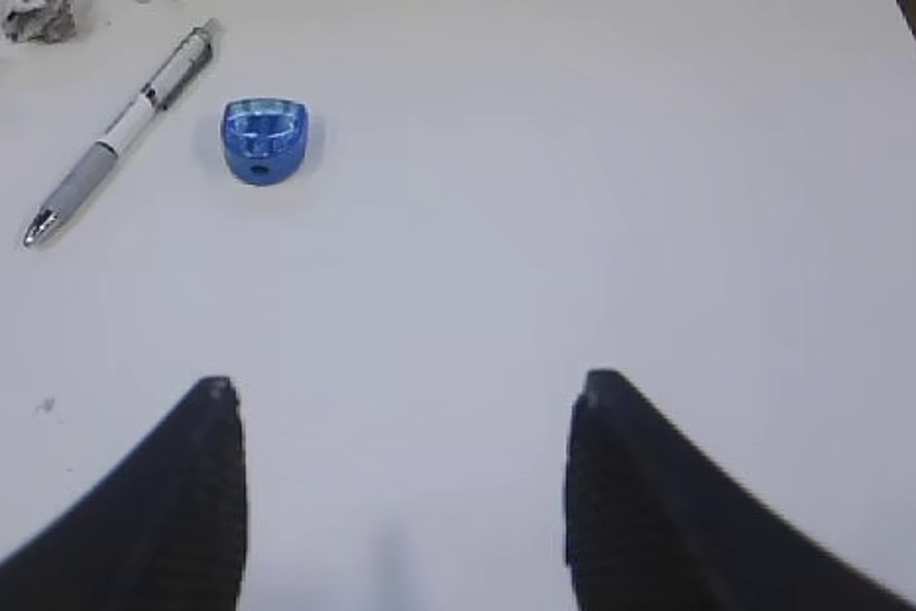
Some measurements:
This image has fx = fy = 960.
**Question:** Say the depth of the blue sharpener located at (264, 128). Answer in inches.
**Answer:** 16.8 in.

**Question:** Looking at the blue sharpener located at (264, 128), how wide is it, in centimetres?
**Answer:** 3.6 cm.

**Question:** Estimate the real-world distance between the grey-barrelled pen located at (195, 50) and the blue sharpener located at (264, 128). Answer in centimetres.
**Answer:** 6.8 cm.

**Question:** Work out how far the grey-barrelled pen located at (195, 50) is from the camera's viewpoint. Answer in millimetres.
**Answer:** 466 mm.

